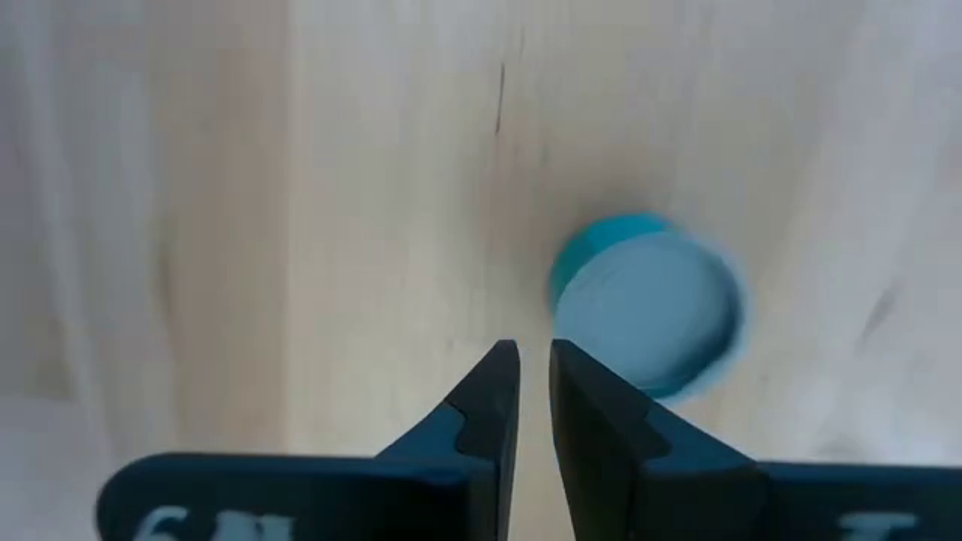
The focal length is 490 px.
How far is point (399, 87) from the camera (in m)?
0.168
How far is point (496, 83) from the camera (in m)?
0.167
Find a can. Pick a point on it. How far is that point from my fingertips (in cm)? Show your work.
Where the fingertips would meet: at (530, 360), depth ≈ 11.0 cm
Can: at (648, 305), depth ≈ 17.2 cm
Ahead = object depth - fingertip depth = 17.2 - 11.0 = 6.2 cm
Right of the fingertips ≈ 4.8 cm
Down from the fingertips ≈ -0.8 cm
Total distance = √(ahead² + right² + down²) = √(6.2² + 4.8² + (-0.8)²) = 7.9 cm
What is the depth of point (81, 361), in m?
0.206
